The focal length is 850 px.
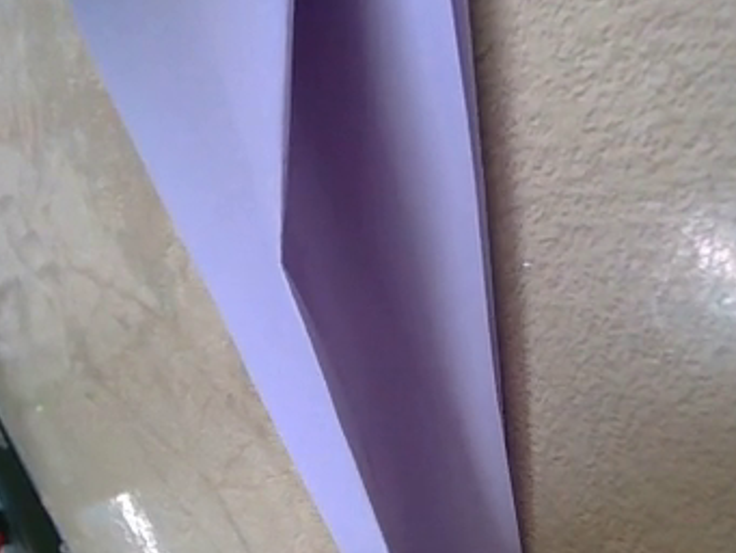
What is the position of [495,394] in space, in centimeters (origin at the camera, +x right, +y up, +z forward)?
(1.2, -1.1, 7.8)

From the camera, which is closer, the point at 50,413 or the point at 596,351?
the point at 596,351

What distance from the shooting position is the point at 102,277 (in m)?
0.183

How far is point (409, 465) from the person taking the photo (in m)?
0.092

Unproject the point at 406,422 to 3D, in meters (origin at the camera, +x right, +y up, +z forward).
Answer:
(0.004, -0.016, 0.090)

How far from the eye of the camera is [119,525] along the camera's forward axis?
235mm

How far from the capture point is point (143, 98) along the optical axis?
5.16 inches

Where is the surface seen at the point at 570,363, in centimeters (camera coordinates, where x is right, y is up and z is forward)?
(1.7, -0.7, 7.1)

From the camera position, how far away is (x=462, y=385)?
8.0 cm

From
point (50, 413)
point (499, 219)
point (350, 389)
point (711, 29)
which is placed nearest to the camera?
point (711, 29)

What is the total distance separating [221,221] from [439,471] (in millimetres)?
51

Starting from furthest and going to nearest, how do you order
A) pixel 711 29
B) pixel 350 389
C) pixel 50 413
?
1. pixel 50 413
2. pixel 350 389
3. pixel 711 29

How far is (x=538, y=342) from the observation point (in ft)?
0.243

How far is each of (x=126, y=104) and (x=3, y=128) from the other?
9.7 centimetres

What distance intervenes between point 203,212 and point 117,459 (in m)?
0.114

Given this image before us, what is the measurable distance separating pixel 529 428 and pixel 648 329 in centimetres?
1.9

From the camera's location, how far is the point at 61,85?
170 mm

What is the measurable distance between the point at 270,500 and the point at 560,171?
0.289ft

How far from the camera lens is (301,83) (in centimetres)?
9.0

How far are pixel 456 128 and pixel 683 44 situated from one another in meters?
0.022

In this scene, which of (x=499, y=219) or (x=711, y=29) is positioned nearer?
(x=711, y=29)

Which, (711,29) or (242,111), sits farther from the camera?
(242,111)

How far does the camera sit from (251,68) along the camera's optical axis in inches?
3.86
